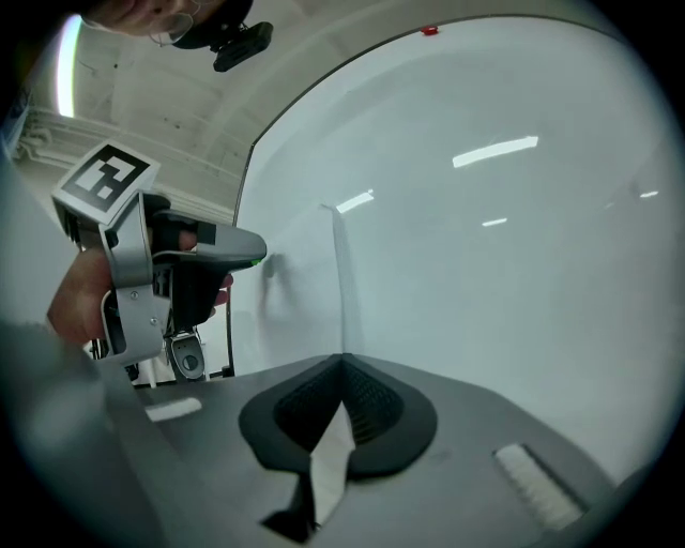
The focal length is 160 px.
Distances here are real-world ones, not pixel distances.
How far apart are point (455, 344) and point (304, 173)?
240 mm

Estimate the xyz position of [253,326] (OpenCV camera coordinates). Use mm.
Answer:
(-133, 81, 214)

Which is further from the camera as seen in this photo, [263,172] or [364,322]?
[263,172]

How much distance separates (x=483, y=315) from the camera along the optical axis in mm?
79

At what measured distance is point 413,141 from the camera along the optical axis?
113 mm

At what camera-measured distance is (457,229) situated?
9.2 cm

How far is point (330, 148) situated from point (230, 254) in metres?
0.168

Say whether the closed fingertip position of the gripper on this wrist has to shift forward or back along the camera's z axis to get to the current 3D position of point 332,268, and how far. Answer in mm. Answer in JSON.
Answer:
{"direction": "forward", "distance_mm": 41}

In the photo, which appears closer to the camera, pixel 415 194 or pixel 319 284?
pixel 415 194

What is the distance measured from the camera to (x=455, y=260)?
0.092 meters

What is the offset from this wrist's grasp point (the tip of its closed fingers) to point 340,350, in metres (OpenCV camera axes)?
(0.005, 0.015, 0.024)

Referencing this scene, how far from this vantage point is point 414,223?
0.359 ft

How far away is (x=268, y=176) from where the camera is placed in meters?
0.262

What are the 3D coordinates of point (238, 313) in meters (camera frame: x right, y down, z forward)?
(-0.181, 0.071, 0.246)

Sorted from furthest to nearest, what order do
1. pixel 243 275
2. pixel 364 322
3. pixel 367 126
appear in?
pixel 243 275
pixel 367 126
pixel 364 322

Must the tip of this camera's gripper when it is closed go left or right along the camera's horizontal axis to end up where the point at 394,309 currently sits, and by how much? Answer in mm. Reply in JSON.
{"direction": "right", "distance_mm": 43}

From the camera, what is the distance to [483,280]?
0.265 ft

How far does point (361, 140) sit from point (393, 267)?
142 mm

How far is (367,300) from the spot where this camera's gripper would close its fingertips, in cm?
4.4

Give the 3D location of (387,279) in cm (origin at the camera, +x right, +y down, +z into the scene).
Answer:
(3.3, 0.6, 11.7)

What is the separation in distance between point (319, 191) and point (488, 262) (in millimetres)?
171

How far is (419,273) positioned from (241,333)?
0.892 feet

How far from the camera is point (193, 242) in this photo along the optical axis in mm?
104

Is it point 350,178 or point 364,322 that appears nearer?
point 364,322

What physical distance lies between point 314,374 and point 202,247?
12.7 cm

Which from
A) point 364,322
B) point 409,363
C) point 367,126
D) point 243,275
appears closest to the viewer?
point 409,363

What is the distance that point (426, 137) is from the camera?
0.107 m
